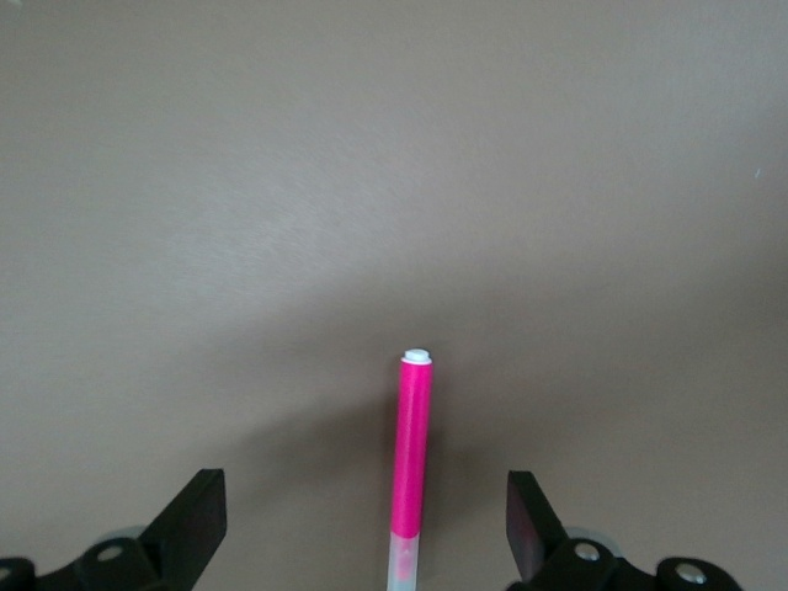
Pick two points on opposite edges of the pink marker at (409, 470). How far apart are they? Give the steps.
Actual size ≈ 1.5 cm
Opposite edges: (394, 469), (423, 471)
Apparent size = √((423 − 394)² + (471 − 469)²) = 29 px
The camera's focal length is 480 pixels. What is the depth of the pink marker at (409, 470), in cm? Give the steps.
Distance from the camera = focal length × actual size ÷ apparent size = 480 × 1.5 ÷ 29 = 24.8 cm
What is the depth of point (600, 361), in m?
0.257
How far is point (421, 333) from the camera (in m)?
0.245
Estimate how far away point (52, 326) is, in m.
0.225
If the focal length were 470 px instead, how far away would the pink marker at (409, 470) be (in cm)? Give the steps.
Distance from the camera = focal length × actual size ÷ apparent size = 470 × 1.5 ÷ 29 = 24.3 cm
